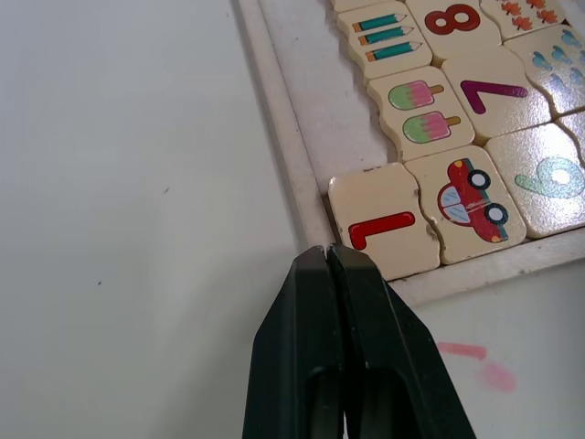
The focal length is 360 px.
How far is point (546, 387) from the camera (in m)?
0.097
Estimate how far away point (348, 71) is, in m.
0.136
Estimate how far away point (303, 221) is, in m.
0.116
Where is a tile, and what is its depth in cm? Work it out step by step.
Location: (472, 212)
Edges: (447, 150), (486, 252)
Size in pixels = √((486 - 447)² + (252 - 150)²) = 109 px
Real size ≈ 3.5 cm
Distance from the camera = focal length × real size / size in pixels = 360 × 3.5 / 109 = 11.6 cm
